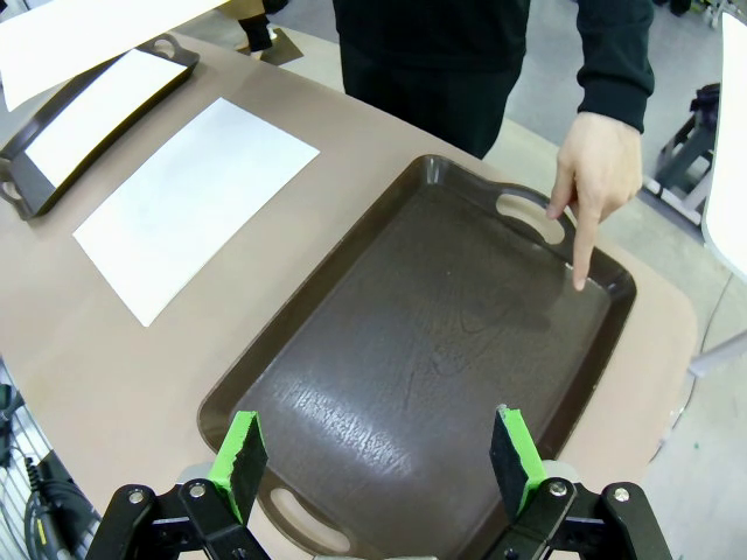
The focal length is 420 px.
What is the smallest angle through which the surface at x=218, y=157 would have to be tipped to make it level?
0 deg

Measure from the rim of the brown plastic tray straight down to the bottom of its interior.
0.017 meters

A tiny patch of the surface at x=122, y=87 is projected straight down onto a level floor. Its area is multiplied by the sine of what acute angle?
89 deg

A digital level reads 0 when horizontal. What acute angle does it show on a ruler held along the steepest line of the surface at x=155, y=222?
1 deg

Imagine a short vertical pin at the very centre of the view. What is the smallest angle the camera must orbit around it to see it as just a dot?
25 deg

